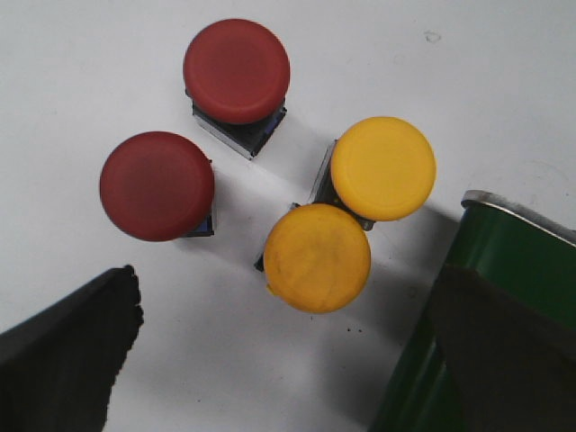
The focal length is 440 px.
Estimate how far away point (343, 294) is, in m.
0.154
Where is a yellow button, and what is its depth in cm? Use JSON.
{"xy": [317, 251], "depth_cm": 15.4}
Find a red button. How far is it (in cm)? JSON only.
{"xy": [157, 179], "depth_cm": 15.1}
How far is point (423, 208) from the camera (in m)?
0.237
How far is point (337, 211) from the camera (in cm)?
15.7
